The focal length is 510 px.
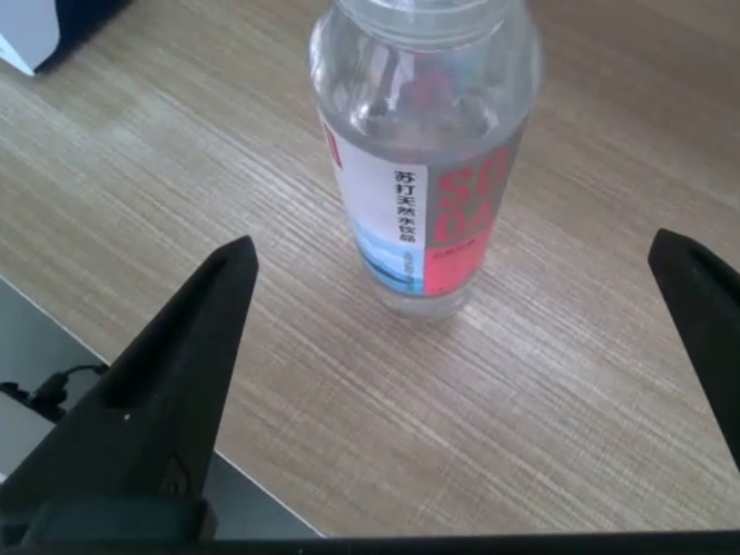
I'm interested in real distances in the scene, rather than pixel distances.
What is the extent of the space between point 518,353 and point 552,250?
2.29 inches

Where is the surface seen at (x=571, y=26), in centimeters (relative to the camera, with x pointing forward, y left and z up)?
(29.6, -12.3, 15.3)

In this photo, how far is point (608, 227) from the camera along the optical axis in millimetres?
259

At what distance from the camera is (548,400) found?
0.773 feet

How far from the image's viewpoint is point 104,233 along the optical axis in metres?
0.295

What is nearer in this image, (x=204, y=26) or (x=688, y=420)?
(x=688, y=420)

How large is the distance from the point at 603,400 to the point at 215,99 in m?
0.278

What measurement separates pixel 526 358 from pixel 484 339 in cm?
2.2

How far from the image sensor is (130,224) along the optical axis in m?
0.296

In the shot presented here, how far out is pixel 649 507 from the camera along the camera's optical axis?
216mm

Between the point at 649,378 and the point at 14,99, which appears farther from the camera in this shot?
the point at 14,99

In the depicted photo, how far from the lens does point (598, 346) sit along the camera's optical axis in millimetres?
241

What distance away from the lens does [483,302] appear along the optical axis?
0.255m

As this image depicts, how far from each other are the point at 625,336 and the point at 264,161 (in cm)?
21.9

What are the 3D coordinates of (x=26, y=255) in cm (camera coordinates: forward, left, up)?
(29.2, 18.8, 1.2)

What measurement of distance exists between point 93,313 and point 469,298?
19.8cm

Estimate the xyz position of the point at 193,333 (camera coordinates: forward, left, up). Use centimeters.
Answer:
(9.5, 3.2, -1.0)

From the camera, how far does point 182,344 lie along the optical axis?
9.3 centimetres

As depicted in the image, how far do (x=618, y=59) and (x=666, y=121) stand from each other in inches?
1.88

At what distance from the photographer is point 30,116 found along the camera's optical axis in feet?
1.069
